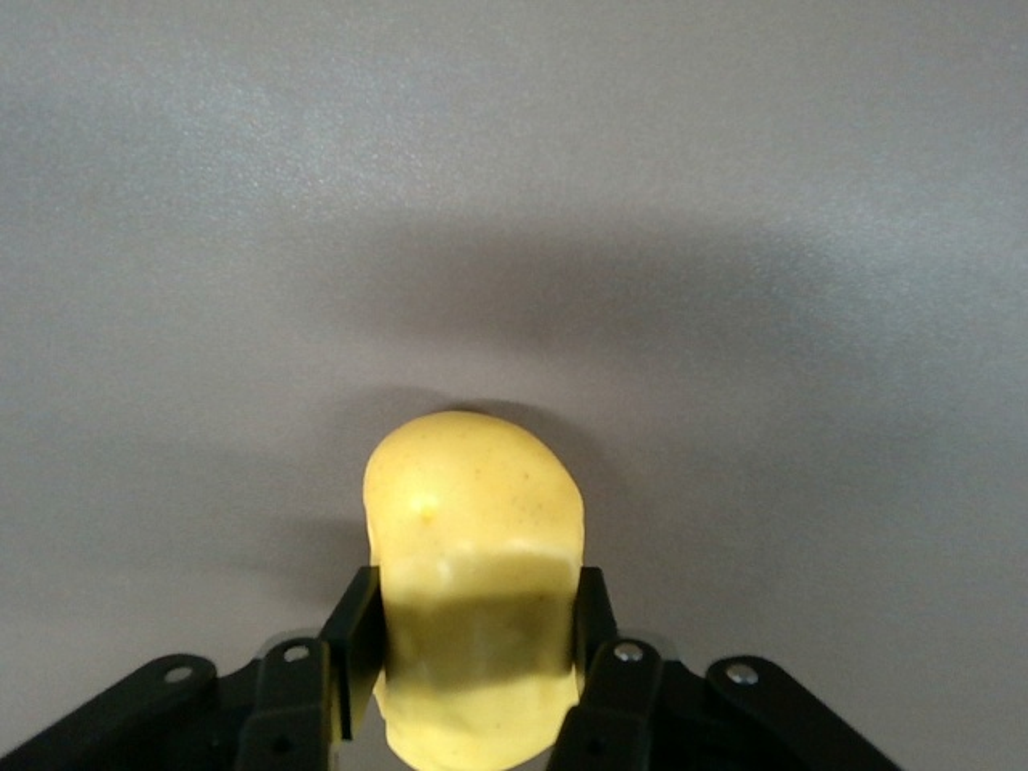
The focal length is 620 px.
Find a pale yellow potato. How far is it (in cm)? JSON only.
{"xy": [476, 526], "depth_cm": 12.9}
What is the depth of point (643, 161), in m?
0.14
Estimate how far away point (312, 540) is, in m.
0.17
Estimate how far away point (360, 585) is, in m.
0.15
